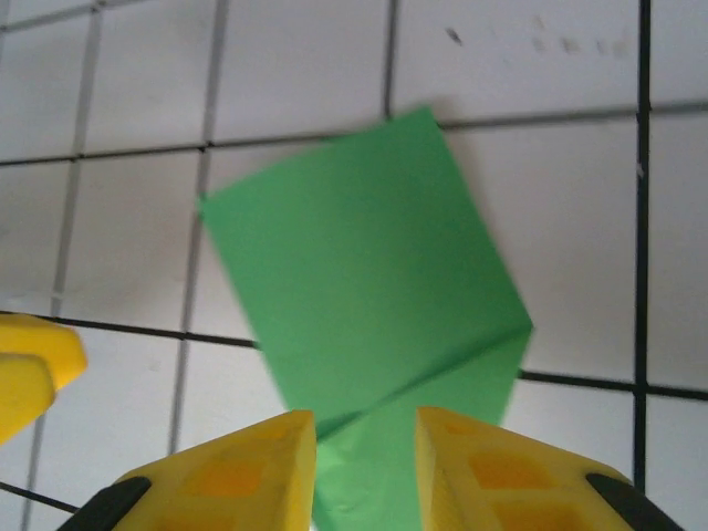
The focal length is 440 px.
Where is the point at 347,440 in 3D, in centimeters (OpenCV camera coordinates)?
(-0.2, 6.4, 16.4)

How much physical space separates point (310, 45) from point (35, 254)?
21.3cm

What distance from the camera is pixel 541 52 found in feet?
0.57

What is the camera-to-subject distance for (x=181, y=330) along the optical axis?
22.3cm

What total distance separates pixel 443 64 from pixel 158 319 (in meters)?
0.19

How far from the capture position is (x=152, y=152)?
0.25 m

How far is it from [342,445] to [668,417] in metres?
0.11

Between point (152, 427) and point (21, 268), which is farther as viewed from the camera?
point (21, 268)

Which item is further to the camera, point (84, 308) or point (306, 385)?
point (84, 308)

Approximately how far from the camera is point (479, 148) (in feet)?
0.59

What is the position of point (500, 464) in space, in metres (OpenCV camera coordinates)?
(0.024, 0.031, 0.070)

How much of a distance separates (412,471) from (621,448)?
2.90 inches

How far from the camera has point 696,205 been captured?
0.15 meters

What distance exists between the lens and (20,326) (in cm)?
14.5

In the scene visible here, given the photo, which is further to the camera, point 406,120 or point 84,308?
point 84,308

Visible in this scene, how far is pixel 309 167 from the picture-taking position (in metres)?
0.18

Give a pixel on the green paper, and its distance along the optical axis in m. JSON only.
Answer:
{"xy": [366, 277], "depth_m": 0.175}

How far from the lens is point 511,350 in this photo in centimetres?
16.5
